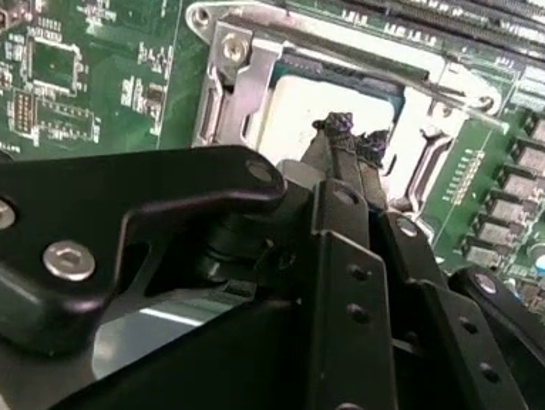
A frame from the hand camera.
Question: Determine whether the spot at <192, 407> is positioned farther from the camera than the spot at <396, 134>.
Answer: no

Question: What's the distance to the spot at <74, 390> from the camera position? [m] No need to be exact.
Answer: 0.07

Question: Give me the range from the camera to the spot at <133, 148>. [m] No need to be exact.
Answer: 0.20

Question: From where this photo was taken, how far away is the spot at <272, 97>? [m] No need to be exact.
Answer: 0.18

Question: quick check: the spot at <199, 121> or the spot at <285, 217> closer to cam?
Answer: spot at <285, 217>

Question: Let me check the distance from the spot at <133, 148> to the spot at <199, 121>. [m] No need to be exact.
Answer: 0.03

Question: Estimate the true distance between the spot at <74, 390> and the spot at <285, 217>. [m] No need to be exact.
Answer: 0.05

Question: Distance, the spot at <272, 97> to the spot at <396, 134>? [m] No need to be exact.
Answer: 0.04

